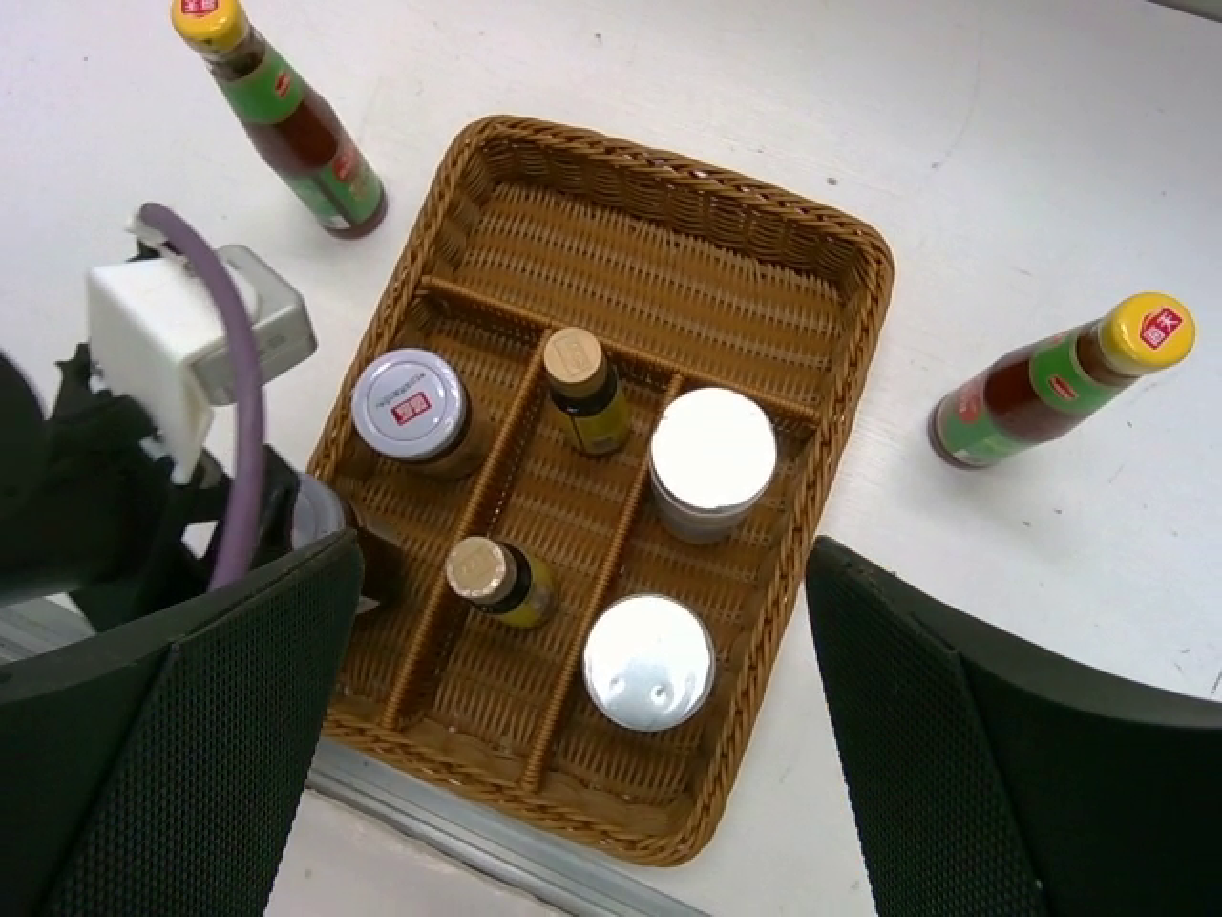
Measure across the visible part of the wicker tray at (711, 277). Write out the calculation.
Physical size ≈ 39.9 cm
Opposite edges: (466, 793), (678, 157)
Size in pixels = sqrt((678 - 466)^2 + (793 - 157)^2) = 670 px
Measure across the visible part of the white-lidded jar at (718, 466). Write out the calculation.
Physical size ≈ 5.6 cm
Opposite edges: (650, 466), (776, 466)
Size in pixels = 776 - 650 = 126 px
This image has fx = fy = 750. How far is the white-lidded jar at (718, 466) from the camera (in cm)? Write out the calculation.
Depth = focal length * physical size / size in pixels = 750 * 5.6 / 126 = 33.3 cm
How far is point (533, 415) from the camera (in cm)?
48.4
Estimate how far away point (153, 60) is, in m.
0.57
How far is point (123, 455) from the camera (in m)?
0.25
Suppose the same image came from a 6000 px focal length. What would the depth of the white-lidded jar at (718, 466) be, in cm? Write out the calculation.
Depth = focal length * physical size / size in pixels = 6000 * 5.6 / 126 = 266.7 cm
